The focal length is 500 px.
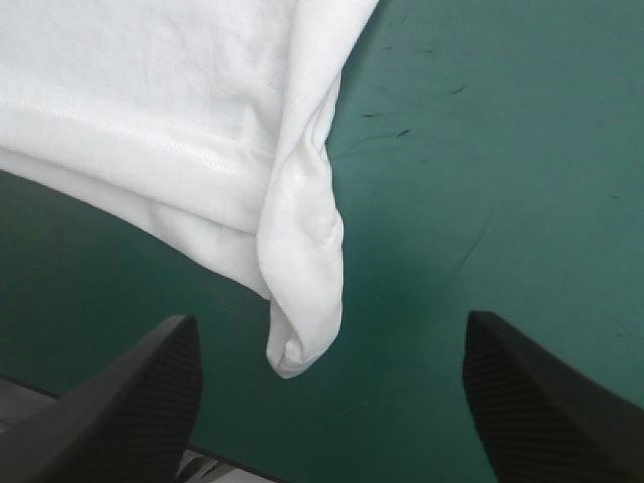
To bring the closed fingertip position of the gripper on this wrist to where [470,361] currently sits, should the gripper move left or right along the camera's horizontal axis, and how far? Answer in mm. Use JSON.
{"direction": "right", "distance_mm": 33}

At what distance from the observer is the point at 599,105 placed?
9.23 inches

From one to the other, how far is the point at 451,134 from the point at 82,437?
207 millimetres

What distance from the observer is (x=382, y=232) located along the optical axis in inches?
9.53

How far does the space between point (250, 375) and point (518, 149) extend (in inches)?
6.68

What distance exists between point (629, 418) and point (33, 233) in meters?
0.26

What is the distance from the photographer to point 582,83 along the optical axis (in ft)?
0.77

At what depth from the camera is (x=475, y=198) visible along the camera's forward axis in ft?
0.78

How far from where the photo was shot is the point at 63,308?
25.2 cm

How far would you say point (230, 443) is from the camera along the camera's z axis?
24.7 centimetres

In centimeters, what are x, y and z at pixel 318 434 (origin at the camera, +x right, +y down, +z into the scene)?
(-0.1, 10.5, 24.4)

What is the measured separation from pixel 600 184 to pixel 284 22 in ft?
0.55

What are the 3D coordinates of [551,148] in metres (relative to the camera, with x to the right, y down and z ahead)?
(0.109, -0.033, 0.236)

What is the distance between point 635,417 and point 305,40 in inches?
7.92

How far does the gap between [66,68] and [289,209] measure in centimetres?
13.2

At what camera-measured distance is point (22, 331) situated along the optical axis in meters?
0.25

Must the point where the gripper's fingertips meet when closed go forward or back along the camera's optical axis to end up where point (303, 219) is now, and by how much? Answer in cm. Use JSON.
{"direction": "forward", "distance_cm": 10.3}

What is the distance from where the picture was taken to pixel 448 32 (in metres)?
0.24

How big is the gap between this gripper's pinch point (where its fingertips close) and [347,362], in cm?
12.7

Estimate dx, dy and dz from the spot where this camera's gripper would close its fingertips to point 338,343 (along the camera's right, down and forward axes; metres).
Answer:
(0.007, 0.029, 0.121)

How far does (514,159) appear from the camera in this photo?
0.24 m

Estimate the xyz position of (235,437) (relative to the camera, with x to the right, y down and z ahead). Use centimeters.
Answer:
(-4.2, 10.8, 24.6)
